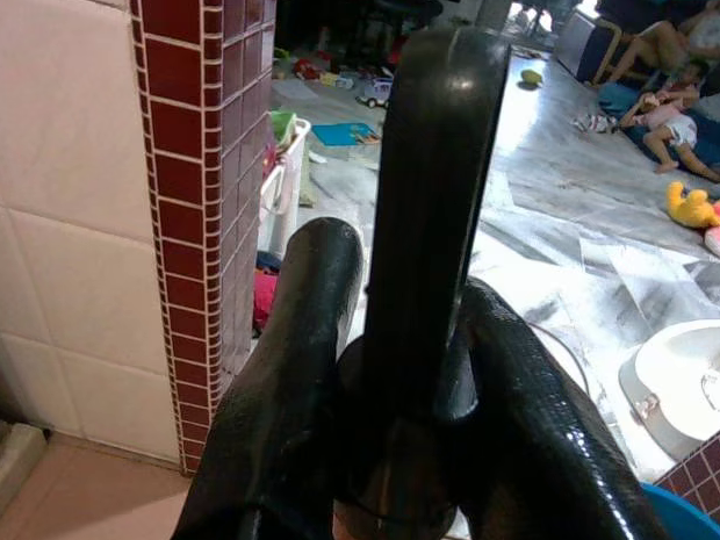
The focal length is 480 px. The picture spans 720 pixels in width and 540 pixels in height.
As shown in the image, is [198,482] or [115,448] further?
[115,448]

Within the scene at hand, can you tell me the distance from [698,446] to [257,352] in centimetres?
121.7

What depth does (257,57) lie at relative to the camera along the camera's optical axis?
0.49m

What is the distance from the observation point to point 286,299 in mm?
77

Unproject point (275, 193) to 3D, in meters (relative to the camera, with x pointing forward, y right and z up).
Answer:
(0.932, -0.167, 0.151)

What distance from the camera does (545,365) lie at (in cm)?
6.5

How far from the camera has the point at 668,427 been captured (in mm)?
1030

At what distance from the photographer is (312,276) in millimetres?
81

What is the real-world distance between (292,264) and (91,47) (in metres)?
0.44

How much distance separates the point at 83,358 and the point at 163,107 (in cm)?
45.4

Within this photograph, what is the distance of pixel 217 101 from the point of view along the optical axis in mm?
418

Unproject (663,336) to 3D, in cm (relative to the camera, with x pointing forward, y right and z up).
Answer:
(116.3, 74.5, -16.3)

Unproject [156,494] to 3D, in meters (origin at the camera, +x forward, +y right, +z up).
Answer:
(0.818, -0.355, -0.390)

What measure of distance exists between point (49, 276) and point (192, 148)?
12.39 inches

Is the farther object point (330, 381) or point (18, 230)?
point (18, 230)

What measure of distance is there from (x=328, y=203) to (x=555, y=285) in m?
0.77

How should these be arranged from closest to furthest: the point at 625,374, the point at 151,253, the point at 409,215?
the point at 409,215, the point at 151,253, the point at 625,374

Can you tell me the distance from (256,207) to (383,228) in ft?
1.99

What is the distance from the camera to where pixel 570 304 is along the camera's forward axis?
54.72 inches

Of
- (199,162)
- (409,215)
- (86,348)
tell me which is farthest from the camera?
(86,348)

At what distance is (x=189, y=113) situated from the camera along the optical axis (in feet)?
1.38

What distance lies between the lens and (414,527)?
0.237 ft

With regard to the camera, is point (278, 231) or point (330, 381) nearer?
point (330, 381)
